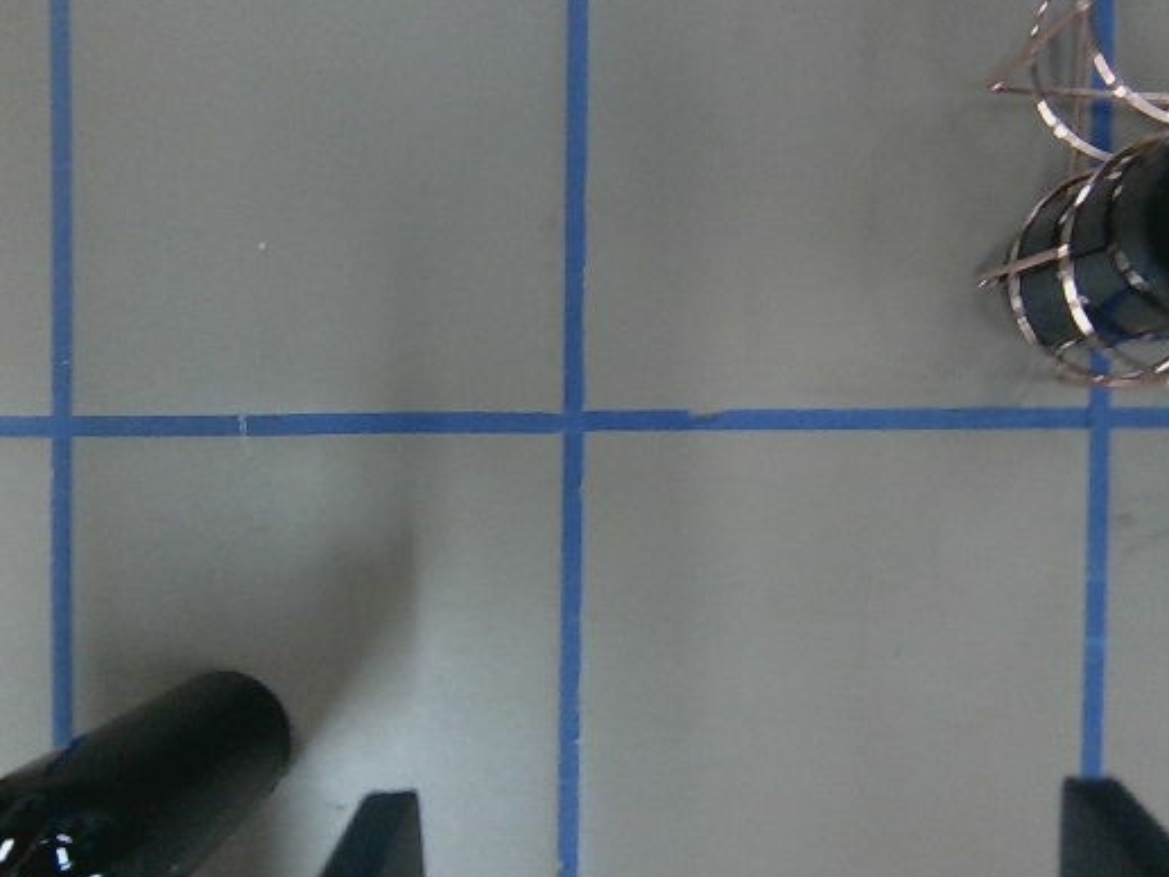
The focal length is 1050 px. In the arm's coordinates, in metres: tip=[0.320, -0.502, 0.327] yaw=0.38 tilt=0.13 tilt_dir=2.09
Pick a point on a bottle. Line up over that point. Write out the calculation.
Bottle: pixel (55, 862)
Going straight down, the gripper lands at: (698, 570)
Gap right in the image ≈ -0.207 m
Gap up in the image ≈ -0.070 m
Image right, in the arm's axes = (cos(yaw), sin(yaw)) = (cos(0.38), sin(0.38)) = (0.929, 0.371)
Image up, in the arm's axes = (-sin(yaw), cos(yaw)) = (-0.371, 0.929)
Move = gap right × image right + gap up × image up = -0.207 × (0.929, 0.371) + (-0.070) × (-0.371, 0.929) = (-0.166, -0.142) m
New position = tip + move = (0.320, -0.502) + (-0.166, -0.142) = (0.154, -0.644) m
Length of the move = √((-0.166)² + (-0.142)²) = 0.218 m
Lined up before moving (within 0.02 m)? 0.218 ≥ 0.02, so no
